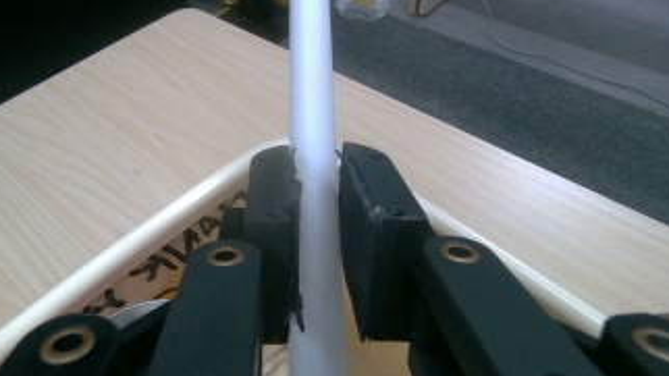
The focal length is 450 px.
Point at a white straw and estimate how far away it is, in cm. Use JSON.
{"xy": [312, 57], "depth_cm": 11.6}
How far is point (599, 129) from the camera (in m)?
1.20
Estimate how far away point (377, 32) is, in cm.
158.4
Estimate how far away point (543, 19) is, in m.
1.55
